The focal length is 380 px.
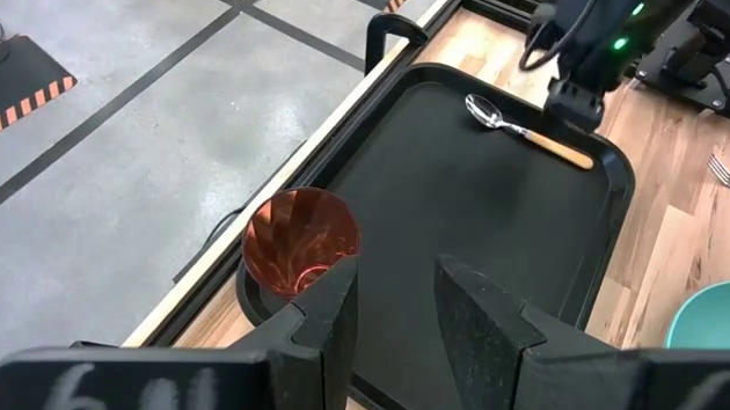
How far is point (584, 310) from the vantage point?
1.316 feet

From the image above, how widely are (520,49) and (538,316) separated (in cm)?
66.7

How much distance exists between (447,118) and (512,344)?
518 millimetres

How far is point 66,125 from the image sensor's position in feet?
5.346

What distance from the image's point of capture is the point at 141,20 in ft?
6.474

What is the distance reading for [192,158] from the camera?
61.25 inches

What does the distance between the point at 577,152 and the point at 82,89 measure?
6.771ft

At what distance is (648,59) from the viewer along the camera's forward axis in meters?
0.590

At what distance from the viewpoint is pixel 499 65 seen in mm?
606

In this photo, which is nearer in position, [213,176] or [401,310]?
[401,310]

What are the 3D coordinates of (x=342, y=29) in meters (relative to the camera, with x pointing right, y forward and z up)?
(-0.118, 1.957, 0.914)

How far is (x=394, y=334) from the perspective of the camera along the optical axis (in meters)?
0.403

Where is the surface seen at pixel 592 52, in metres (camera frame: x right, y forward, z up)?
(0.227, 0.371, 0.152)

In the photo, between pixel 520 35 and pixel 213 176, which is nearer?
pixel 520 35

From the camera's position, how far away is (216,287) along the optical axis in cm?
41.3

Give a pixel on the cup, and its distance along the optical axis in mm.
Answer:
(301,239), 345 mm

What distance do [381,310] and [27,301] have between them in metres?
1.449

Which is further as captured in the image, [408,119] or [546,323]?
[408,119]
